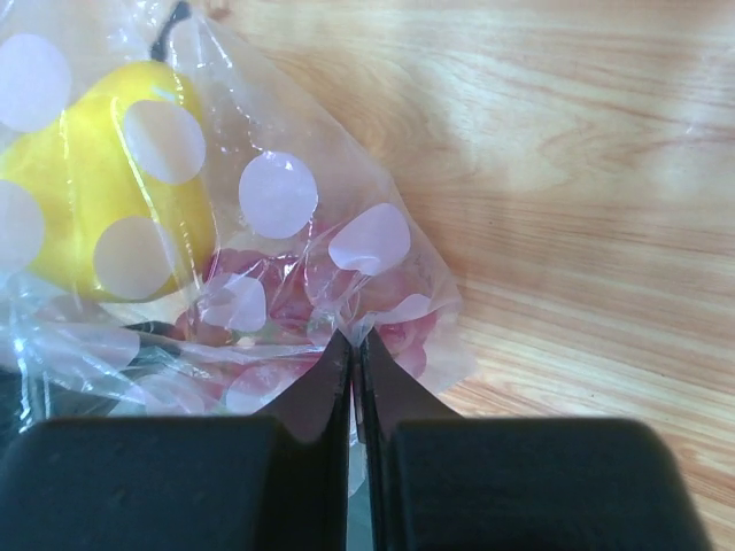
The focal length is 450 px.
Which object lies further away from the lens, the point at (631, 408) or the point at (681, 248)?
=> point at (631, 408)
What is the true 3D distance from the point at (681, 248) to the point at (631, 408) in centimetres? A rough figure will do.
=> 7
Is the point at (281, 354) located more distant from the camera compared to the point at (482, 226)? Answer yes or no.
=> no
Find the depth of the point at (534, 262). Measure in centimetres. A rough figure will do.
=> 16
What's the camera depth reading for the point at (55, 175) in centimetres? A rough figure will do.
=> 12
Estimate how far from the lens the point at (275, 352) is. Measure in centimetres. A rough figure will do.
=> 14
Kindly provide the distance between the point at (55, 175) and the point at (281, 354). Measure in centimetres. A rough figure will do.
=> 8
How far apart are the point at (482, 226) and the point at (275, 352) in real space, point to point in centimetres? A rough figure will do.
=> 9
